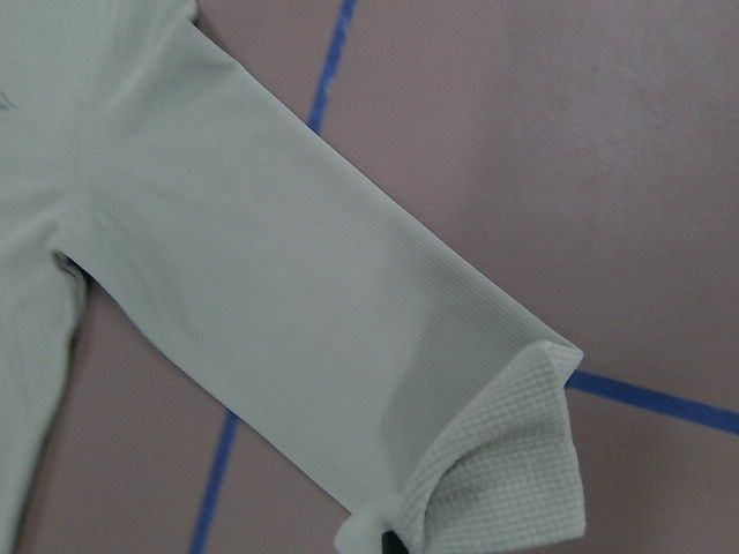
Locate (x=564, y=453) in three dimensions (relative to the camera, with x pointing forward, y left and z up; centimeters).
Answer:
(19.1, -6.9, -6.4)

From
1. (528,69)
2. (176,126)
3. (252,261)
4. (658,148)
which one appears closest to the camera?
(658,148)

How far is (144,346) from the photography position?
0.35 metres

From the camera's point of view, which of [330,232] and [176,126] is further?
[176,126]

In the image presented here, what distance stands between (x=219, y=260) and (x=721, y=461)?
0.968 feet

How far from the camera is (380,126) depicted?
0.33 meters

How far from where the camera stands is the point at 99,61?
1.294 feet

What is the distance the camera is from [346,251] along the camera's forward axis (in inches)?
12.61

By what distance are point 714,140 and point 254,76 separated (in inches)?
10.82

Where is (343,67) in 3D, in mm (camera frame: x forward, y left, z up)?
(339, 17, 132)

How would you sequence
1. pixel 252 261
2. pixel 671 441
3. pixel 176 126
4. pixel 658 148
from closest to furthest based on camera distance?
pixel 671 441 < pixel 658 148 < pixel 252 261 < pixel 176 126

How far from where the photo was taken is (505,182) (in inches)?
11.80

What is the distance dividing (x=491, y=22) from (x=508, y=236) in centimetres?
13.0

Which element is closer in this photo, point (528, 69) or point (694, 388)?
point (694, 388)

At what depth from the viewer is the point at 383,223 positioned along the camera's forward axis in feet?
1.04

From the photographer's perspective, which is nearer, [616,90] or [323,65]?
[616,90]

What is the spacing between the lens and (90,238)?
370 millimetres

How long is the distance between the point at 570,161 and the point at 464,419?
0.552ft

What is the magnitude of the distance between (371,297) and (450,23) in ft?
0.57

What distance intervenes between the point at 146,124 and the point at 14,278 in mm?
148

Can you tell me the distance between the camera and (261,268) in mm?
334

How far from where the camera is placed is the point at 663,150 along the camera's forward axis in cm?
28.0

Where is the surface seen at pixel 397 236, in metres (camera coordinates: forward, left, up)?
(0.313, -0.016, 0.023)
